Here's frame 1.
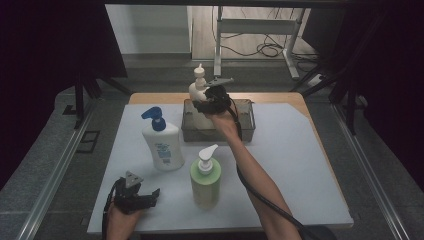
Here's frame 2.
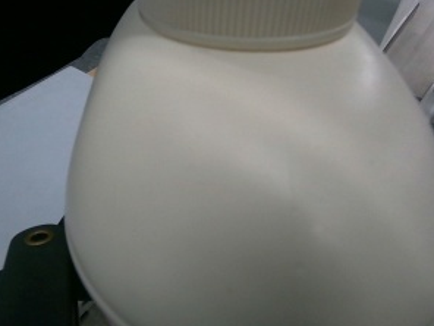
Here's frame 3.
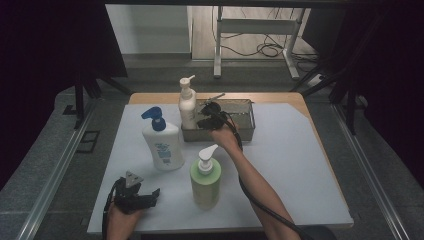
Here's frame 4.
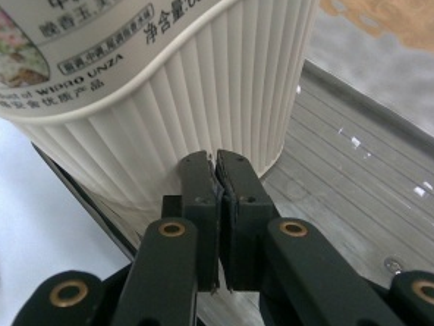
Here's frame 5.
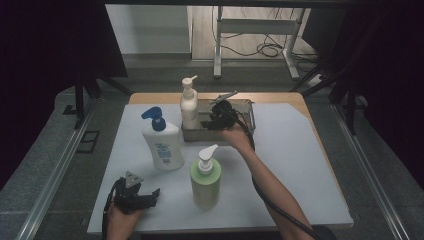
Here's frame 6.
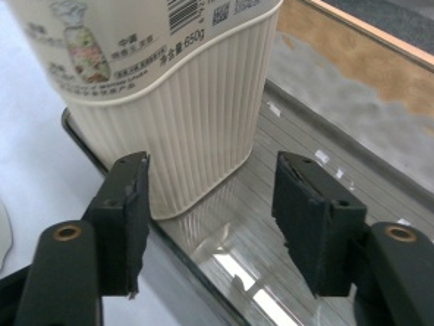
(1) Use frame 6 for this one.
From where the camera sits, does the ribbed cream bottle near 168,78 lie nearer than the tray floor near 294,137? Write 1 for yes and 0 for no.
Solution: 1
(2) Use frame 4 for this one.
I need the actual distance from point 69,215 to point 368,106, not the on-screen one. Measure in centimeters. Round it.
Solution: 18
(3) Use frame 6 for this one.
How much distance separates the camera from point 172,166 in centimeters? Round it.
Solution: 15
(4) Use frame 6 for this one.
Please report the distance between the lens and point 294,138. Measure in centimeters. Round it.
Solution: 23
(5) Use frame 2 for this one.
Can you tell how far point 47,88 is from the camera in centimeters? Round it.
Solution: 38
